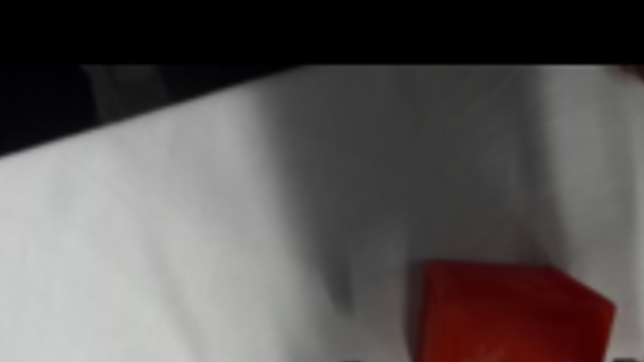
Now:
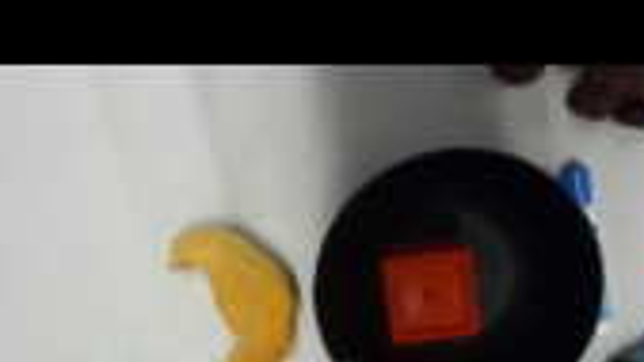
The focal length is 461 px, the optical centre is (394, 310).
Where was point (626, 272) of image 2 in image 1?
out of view
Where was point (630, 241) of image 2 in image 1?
out of view
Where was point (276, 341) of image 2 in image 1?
out of view
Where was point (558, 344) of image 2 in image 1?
out of view
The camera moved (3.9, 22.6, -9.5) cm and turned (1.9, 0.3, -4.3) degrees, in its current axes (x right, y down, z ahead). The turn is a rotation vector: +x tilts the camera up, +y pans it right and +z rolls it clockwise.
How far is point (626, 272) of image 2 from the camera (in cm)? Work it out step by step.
In image 1: out of view, so can't triangulate
Depth by eye ≈ 34.0 cm
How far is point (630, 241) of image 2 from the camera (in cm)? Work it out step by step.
In image 1: out of view, so can't triangulate
Depth by eye ≈ 33.4 cm
